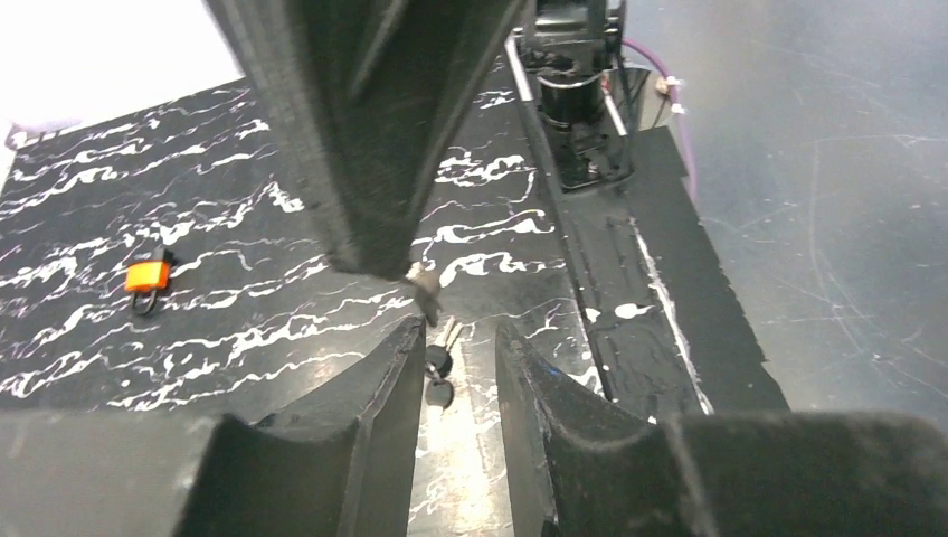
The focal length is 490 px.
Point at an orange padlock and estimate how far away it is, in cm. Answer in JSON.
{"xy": [149, 271], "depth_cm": 51.0}
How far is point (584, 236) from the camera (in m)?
0.441
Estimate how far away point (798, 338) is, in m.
0.363
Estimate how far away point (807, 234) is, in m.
0.397
